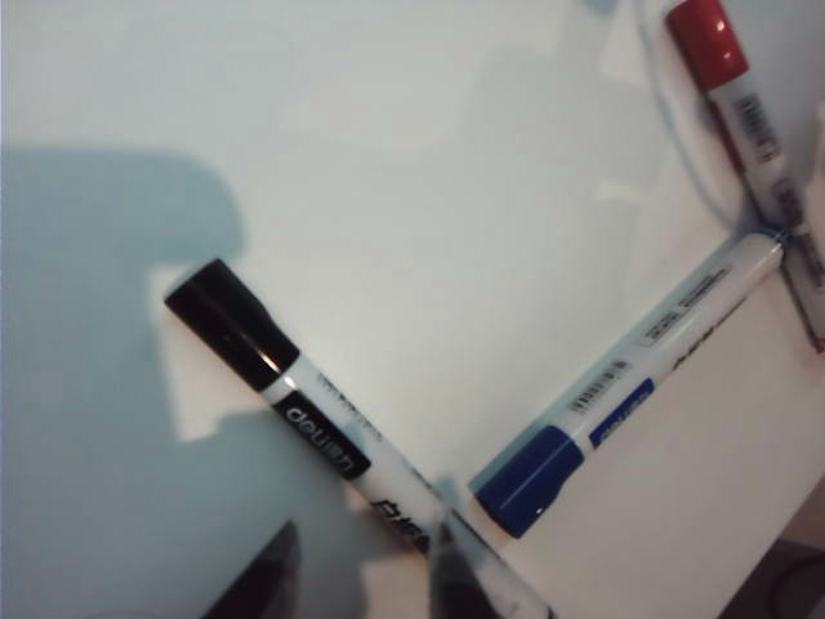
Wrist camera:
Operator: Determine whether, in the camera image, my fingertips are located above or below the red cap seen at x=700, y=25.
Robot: below
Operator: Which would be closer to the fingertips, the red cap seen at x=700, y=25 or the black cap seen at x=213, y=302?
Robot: the black cap
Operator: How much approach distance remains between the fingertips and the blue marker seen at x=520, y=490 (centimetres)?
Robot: ~5.5 cm
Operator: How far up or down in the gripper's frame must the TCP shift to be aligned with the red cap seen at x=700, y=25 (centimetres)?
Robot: 6.8 cm up
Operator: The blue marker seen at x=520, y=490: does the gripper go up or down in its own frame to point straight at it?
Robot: down
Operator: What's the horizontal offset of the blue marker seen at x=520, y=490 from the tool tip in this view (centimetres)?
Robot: 3.6 cm to the right
